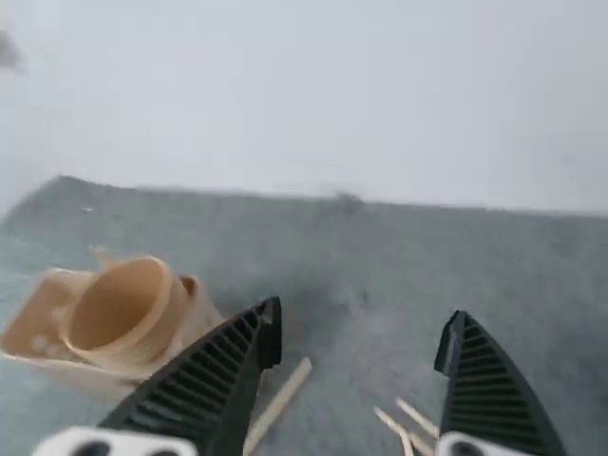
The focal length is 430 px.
Could you estimate how far the spot at column 432, row 127 is from the camera? Give it in meters. Digits only.
=> 0.462
The pale wall @ column 332, row 85 is how far from the camera? Give it in meters. Digits only.
=> 0.450
Where along the depth axis is the spot at column 168, row 20, counting from the camera? Give it in meters. Digits only.
=> 0.437
distance camera the spot at column 11, row 56
Give it in meters. Digits only.
=> 0.530
How far does the pale wall @ column 332, row 85 sit from the spot at column 117, row 249? Give it in meters. Digits only.
=> 0.362
Is the separation between the spot at column 117, row 249 and the camera under 1m? Yes or no?
=> yes
